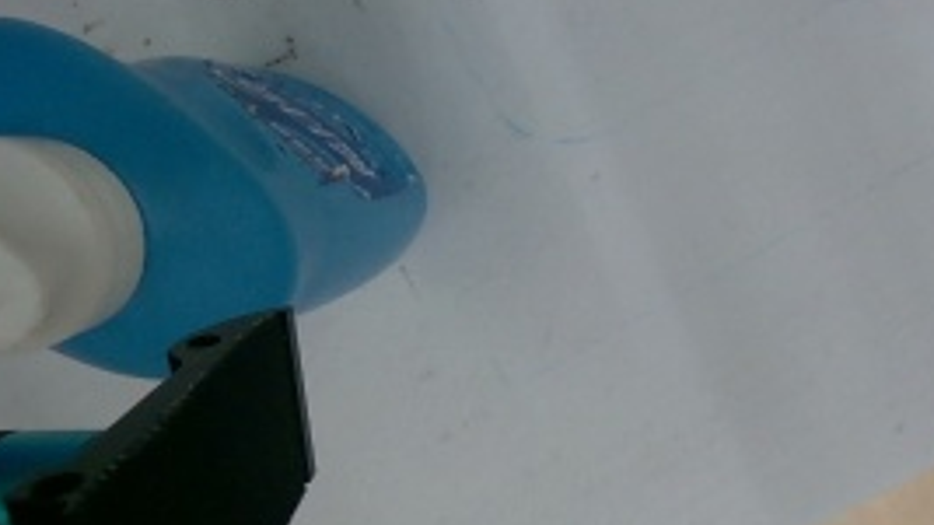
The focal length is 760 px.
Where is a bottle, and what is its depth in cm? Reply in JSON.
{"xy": [124, 204], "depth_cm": 12.0}
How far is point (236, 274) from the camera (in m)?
0.139
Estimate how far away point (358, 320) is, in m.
0.308
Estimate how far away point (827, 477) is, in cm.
33.2
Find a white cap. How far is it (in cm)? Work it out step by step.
Position in the image: (5, 225)
Edge pixels: (6, 138), (6, 348)
Span in pixels = 348 - 138 = 210 px
Real span ≈ 3.0 cm
Distance from the camera = focal length × real span / span in pixels = 760 × 3.0 / 210 = 10.9 cm
